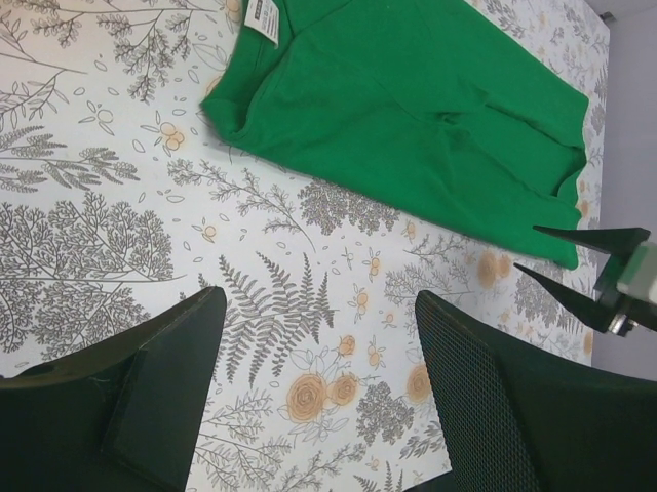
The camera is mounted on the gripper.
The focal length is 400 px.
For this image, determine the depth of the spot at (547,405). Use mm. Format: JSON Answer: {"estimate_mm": 62}
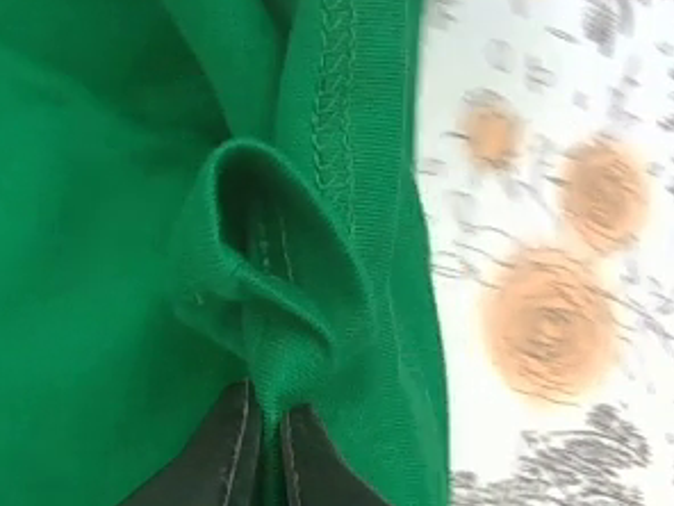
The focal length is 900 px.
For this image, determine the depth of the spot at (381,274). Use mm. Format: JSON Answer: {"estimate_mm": 141}
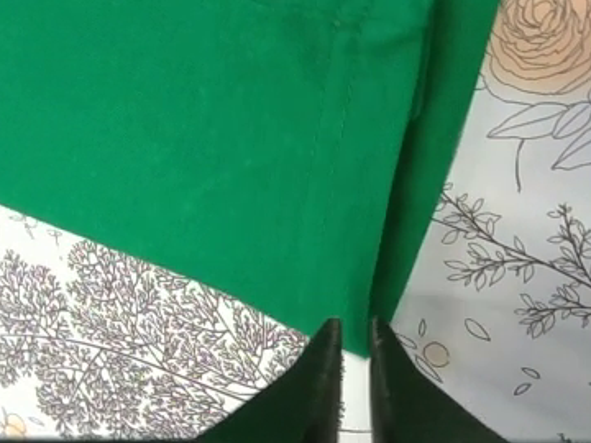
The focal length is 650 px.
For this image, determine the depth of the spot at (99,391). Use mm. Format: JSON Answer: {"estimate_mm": 237}
